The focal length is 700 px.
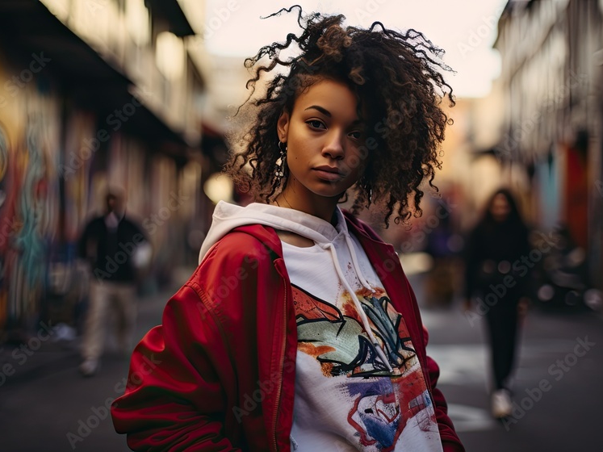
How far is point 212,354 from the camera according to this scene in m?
1.42

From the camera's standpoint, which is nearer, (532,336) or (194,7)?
(532,336)

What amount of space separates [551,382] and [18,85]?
7737 mm

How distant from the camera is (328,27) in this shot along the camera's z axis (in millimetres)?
1783

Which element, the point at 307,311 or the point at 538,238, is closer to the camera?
the point at 307,311

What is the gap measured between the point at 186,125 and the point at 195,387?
2260 cm

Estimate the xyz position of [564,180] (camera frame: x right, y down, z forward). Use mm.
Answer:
(6588, -1142, 17411)

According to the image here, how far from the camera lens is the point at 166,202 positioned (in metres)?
22.1

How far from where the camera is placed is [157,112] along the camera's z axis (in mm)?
15698

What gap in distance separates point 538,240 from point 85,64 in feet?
32.8

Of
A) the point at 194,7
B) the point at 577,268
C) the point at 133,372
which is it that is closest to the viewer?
the point at 133,372

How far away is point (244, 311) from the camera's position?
1.48 m

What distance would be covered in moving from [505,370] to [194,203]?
74.7 ft

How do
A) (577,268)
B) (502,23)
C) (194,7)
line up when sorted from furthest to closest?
(502,23)
(194,7)
(577,268)

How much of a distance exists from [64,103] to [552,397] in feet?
29.0

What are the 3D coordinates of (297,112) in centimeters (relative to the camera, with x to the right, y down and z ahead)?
(-1, -28, 170)

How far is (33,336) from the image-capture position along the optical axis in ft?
32.2

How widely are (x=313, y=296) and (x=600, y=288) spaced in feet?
43.4

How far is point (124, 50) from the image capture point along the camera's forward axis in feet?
45.9

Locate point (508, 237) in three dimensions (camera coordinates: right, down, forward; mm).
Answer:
(1925, 109, 6491)

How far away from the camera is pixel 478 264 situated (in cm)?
653

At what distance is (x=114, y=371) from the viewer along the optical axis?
7.63 m

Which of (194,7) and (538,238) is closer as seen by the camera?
(538,238)
